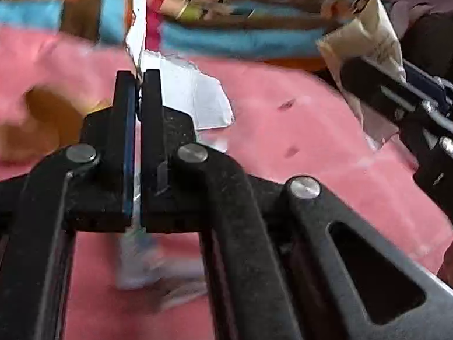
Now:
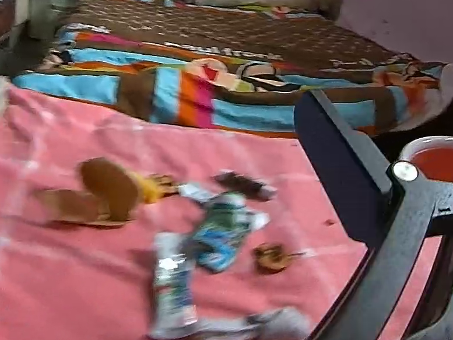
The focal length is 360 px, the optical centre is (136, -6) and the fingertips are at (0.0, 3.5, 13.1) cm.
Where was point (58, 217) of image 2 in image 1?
[5, 154]
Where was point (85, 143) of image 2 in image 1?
[30, 71]
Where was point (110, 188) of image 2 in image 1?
[57, 115]
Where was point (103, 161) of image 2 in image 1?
[49, 87]
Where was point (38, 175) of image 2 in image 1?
out of view
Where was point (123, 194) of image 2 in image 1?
[72, 122]
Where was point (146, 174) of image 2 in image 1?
[94, 99]
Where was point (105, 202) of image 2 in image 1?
[53, 131]
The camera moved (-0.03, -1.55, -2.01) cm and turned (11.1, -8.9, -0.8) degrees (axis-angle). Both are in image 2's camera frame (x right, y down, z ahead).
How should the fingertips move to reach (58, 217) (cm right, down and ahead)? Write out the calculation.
Same point in image 1: (5, 154)
Lens distortion: too large to triangulate
Depth by eye ≈ 20.2 cm
Right of the camera ≈ -5.2 cm
Down from the camera ≈ 14.9 cm
Offset = (right, down, depth) − fingertips = (-5.2, 14.9, 20.2) − (0.0, 3.5, 13.1) = (-5.2, 11.4, 7.1) cm
Would the fingertips close on that exact spot? no
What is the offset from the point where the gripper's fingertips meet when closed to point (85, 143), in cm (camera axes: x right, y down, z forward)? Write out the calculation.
Same point in image 1: (30, 71)
Lens distortion: too large to triangulate
Depth by eye ≈ 33.3 cm
Right of the camera ≈ -5.1 cm
Down from the camera ≈ 14.8 cm
Offset = (right, down, depth) − fingertips = (-5.1, 14.8, 33.3) − (0.0, 3.5, 13.1) = (-5.1, 11.3, 20.2) cm
Would the fingertips close on that exact spot? no
